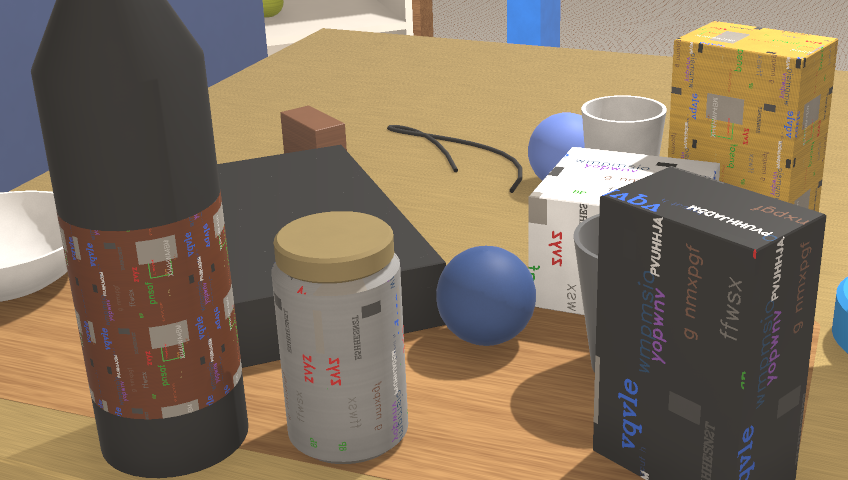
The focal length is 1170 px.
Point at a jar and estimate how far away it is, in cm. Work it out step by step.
Location: (340, 336)
Edges: (330, 212), (355, 462)
Span in pixels = √((355 − 330)² + (462 − 212)²) = 251 px
Real span ≈ 14.2 cm
Distance = focal length × real span / span in pixels = 1170 × 14.2 / 251 = 66.2 cm
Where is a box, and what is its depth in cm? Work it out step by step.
Location: (703, 328)
Edges: (597, 315), (811, 340)
Span in pixels = √((811 − 597)² + (340 − 315)²) = 215 px
Real span ≈ 11.0 cm
Distance = focal length × real span / span in pixels = 1170 × 11.0 / 215 = 59.9 cm
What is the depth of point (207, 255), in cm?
63.3
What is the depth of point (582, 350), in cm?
77.9
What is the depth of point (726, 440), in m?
0.593
